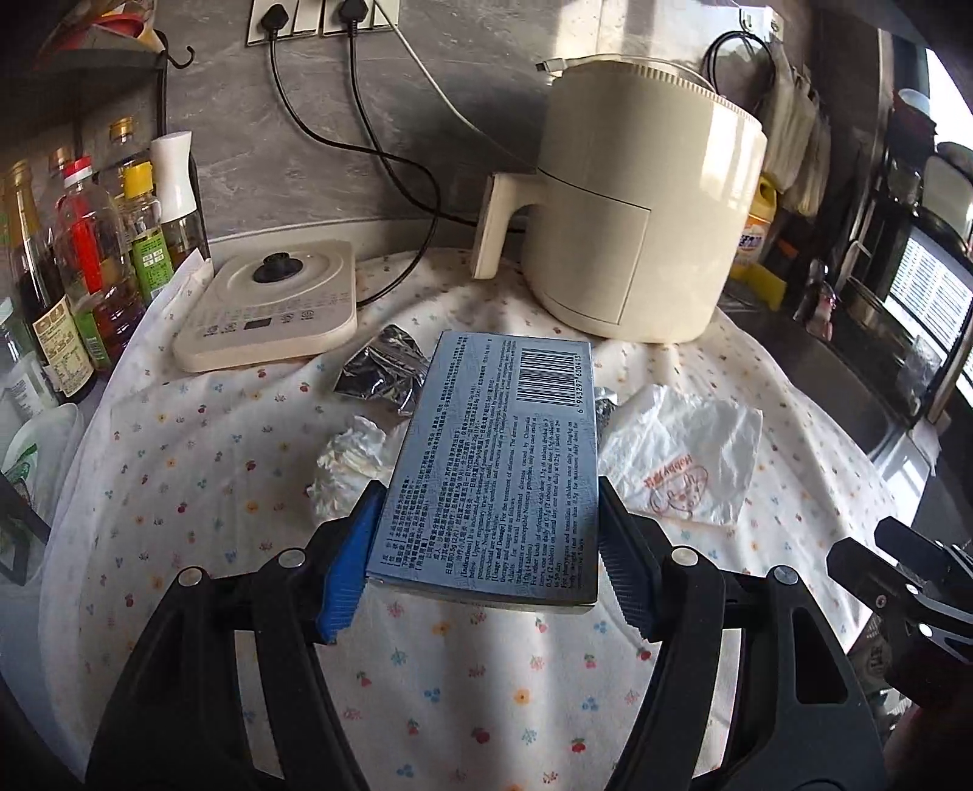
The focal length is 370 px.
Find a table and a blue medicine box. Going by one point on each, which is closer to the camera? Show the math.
Table: pixel (182, 487), depth ≈ 17.1 cm
Blue medicine box: pixel (492, 463), depth ≈ 11.1 cm
Depths: 11.1 < 17.1
Closer: blue medicine box
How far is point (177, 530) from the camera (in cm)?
15.0
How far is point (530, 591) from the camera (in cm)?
8.5
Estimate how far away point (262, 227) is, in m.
0.38
